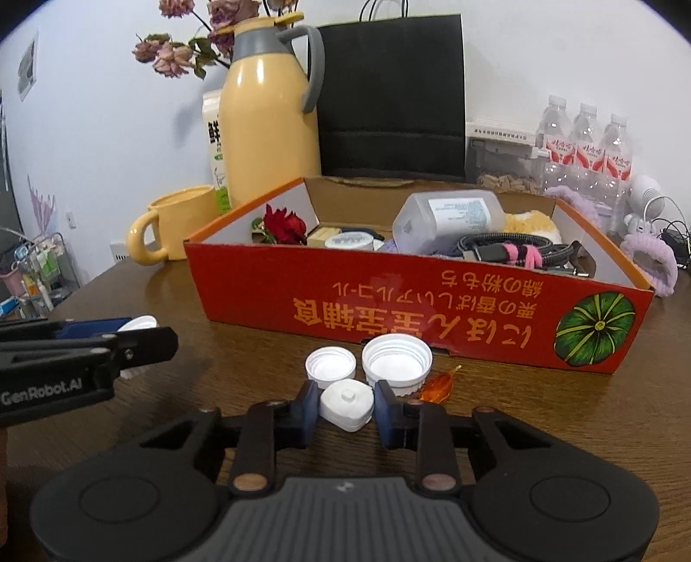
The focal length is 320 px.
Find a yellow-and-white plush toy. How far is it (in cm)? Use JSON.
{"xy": [536, 223], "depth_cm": 26.6}
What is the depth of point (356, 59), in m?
0.386
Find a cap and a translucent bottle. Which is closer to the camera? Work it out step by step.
Cap: pixel (332, 363), depth ≈ 19.0 cm
Translucent bottle: pixel (553, 133), depth ≈ 38.9 cm
Compare the depths: 19.0 < 38.9
Answer: cap
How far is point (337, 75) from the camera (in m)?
0.410
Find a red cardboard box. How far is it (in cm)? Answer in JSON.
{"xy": [471, 309], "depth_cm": 17.5}
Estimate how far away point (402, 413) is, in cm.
9.7
